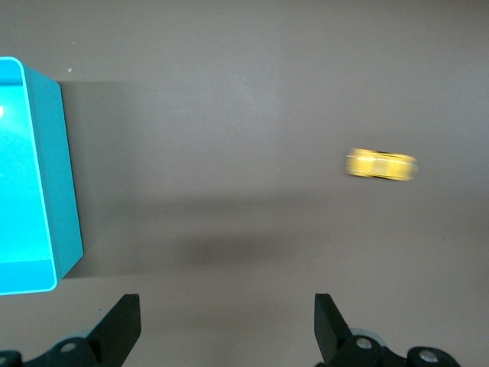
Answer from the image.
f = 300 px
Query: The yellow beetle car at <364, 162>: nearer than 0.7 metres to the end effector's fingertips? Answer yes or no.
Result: yes
